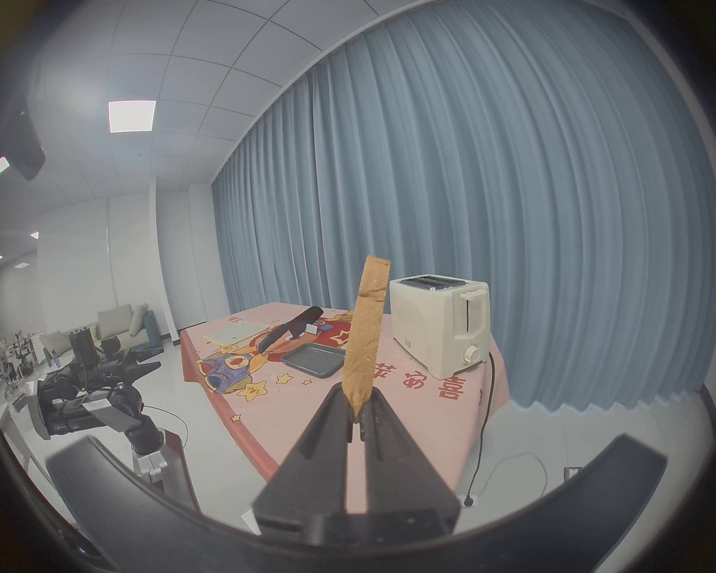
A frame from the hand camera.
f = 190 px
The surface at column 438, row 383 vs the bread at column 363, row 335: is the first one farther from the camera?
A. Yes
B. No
A
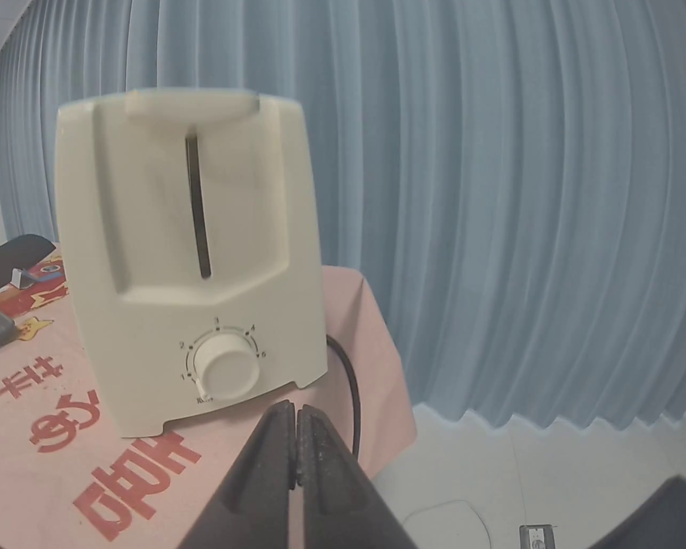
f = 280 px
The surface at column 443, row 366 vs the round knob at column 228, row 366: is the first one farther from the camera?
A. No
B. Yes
B
